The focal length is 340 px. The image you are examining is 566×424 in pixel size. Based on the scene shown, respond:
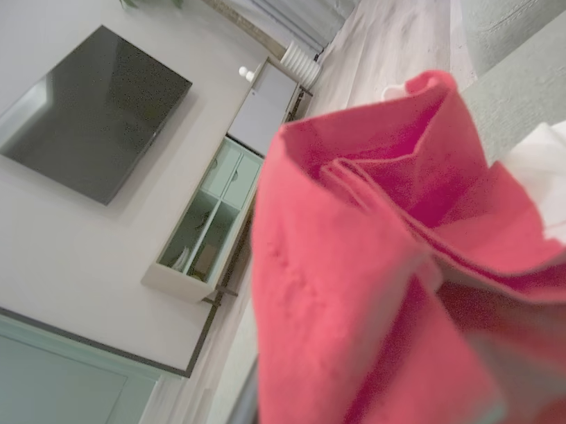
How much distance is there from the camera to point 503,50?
370mm

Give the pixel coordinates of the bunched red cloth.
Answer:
(406, 267)

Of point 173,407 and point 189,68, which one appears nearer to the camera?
point 173,407

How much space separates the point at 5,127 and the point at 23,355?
153.2cm

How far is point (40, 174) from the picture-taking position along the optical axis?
204.4 cm

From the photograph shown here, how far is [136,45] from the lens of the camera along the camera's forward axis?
9.041ft

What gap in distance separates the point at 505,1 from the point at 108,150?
2324 millimetres

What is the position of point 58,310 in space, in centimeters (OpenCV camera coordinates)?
(-115.5, 51.4, 185.9)

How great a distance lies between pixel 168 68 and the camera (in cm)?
273.1

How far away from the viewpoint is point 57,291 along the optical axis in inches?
74.40

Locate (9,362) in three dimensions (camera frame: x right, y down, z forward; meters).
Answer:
(-1.844, 1.021, 2.405)

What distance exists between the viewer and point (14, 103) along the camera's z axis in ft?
7.016

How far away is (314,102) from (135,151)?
1.409 meters

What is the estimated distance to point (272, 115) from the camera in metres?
2.667

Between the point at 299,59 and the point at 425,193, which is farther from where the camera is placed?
the point at 299,59

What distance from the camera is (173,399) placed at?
2.148 metres

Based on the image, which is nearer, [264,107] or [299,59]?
[264,107]

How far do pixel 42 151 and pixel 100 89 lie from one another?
58.4cm
